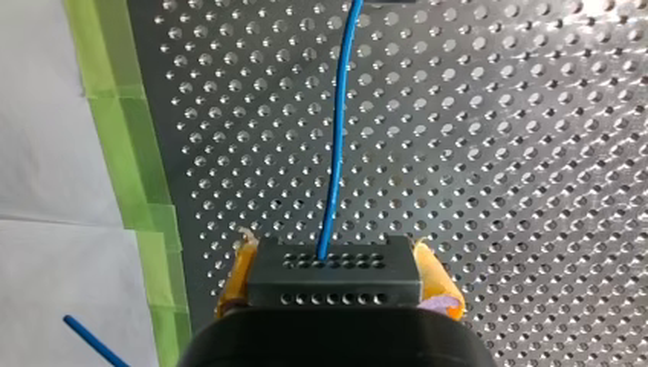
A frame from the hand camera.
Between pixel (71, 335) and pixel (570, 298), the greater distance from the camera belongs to pixel (71, 335).
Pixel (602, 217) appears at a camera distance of 35.8 cm.
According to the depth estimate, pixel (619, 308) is 38.9 cm from the camera.
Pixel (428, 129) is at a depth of 34.8 cm.
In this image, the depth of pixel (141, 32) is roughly 34.7 cm.
